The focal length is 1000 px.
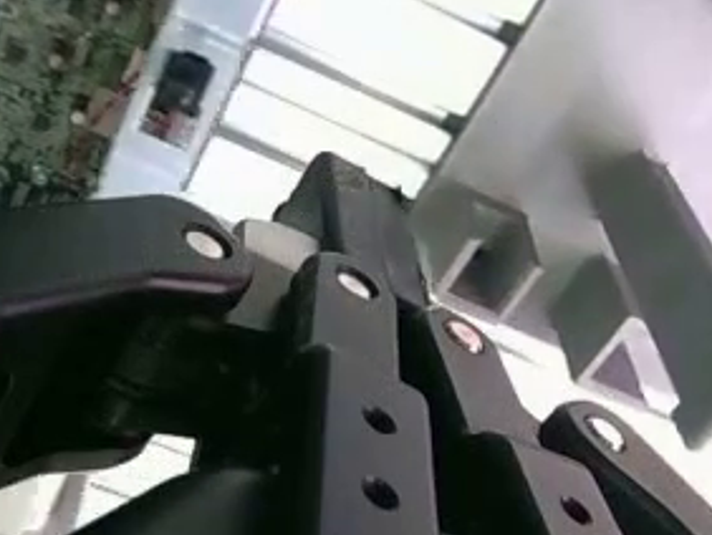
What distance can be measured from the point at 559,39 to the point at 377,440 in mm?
292

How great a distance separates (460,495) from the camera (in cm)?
10.8

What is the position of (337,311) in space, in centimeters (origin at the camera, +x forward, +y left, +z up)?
(11.6, 0.2, -0.5)

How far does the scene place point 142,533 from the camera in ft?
0.26

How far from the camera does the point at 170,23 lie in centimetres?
18.6

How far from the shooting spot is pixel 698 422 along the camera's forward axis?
279mm

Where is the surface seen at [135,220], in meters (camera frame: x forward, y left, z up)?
(0.112, 0.025, 0.005)

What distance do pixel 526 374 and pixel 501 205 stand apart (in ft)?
0.30

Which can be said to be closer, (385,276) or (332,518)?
(332,518)

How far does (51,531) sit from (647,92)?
25.4cm

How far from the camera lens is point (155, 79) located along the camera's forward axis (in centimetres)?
19.1

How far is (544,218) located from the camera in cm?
39.8

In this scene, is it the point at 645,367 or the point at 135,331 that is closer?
the point at 135,331

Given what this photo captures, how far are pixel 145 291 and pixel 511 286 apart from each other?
27.7 cm

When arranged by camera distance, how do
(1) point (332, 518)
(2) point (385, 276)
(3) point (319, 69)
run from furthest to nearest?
(3) point (319, 69) → (2) point (385, 276) → (1) point (332, 518)

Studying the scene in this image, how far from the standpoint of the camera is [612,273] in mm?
397

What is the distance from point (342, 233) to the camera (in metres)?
0.14

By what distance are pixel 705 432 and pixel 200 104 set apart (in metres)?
0.17

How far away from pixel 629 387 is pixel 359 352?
314mm

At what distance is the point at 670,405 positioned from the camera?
0.45m

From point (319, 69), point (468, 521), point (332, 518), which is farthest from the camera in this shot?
point (319, 69)

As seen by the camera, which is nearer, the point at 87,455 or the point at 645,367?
the point at 87,455

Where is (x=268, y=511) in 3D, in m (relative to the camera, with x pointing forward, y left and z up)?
(0.090, 0.008, -0.022)
